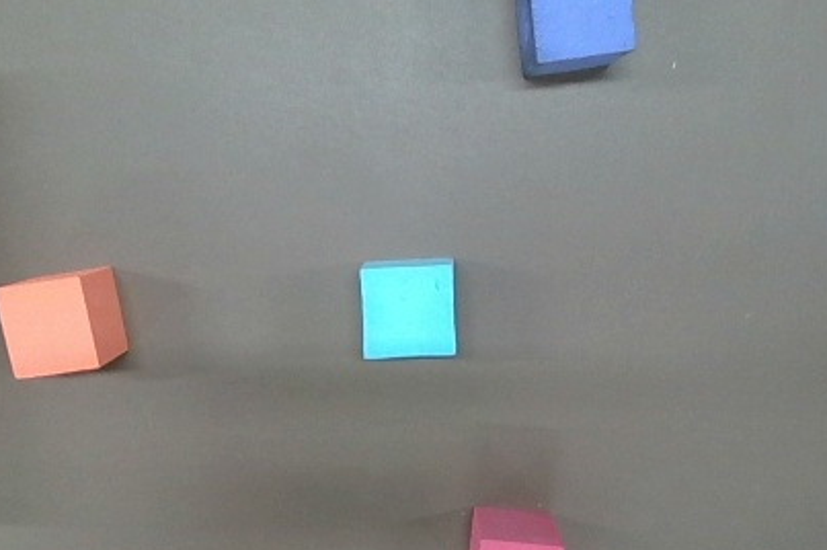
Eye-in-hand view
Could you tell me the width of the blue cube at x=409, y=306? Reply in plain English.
Maybe 0.058 m.
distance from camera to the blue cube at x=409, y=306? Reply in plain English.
The blue cube at x=409, y=306 sits about 0.512 m away.
